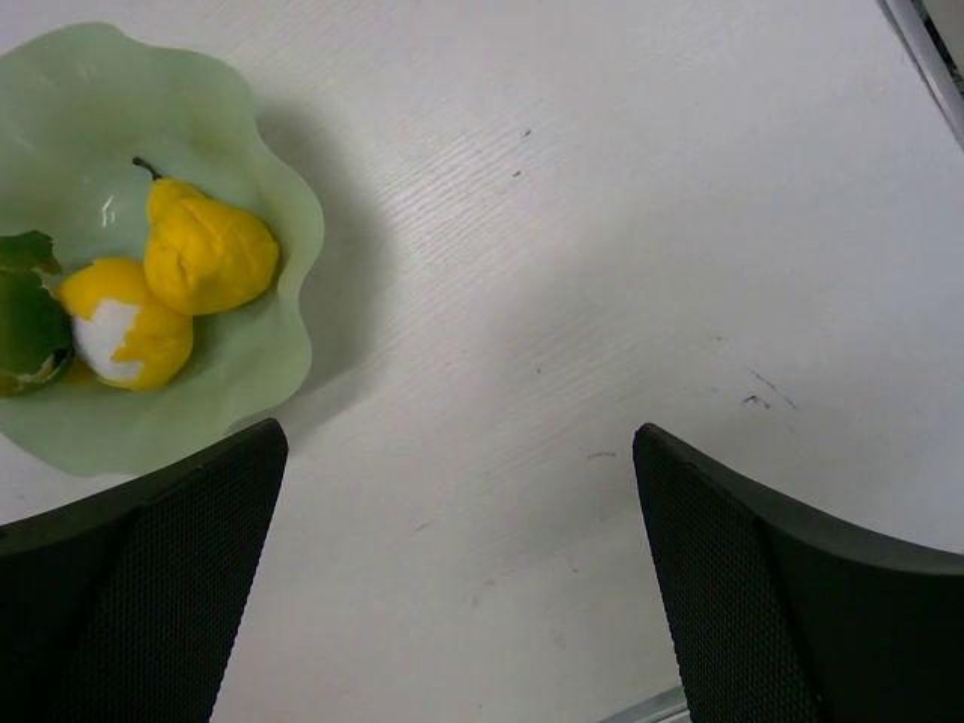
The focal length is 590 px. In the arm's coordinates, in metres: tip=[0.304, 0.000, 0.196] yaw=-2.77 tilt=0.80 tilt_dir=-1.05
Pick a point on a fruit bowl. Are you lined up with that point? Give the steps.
Fruit bowl: at (95, 98)
Going straight down, the gripper lands at: (524, 367)
Offset right in the picture ~ -0.221 m
Offset up in the picture ~ 0.141 m
Picture right, in the arm's axes = (cos(yaw), sin(yaw)) = (cos(-2.77), sin(-2.77)) = (-0.932, -0.363)
Picture up, in the arm's axes = (-sin(yaw), cos(yaw)) = (0.363, -0.932)
Move = offset right * picture right + offset up * picture up = -0.221 * (-0.932, -0.363) + 0.141 * (0.363, -0.932) = (0.257, -0.051) m
Target = tip + move = (0.304, 0.000) + (0.257, -0.051) = (0.561, -0.051) m
Length of the move = sqrt(0.257**2 + (-0.051)**2) = 0.262 m
Lined up (within 0.02 m)? 0.262 >= 0.02, so no
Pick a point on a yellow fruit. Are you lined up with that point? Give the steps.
Yellow fruit: at (136, 342)
Going straight down, the gripper lands at: (524, 367)
Offset right in the picture ~ -0.201 m
Offset up in the picture ~ 0.014 m
Picture right, in the arm's axes = (cos(yaw), sin(yaw)) = (cos(-2.77), sin(-2.77)) = (-0.932, -0.363)
Picture up, in the arm's axes = (-sin(yaw), cos(yaw)) = (0.363, -0.932)
Move = offset right * picture right + offset up * picture up = -0.201 * (-0.932, -0.363) + 0.014 * (0.363, -0.932) = (0.192, 0.060) m
Target = tip + move = (0.304, 0.000) + (0.192, 0.060) = (0.496, 0.060) m
Length of the move = sqrt(0.192**2 + 0.060**2) = 0.201 m
Lined up (within 0.02 m)? 0.201 >= 0.02, so no
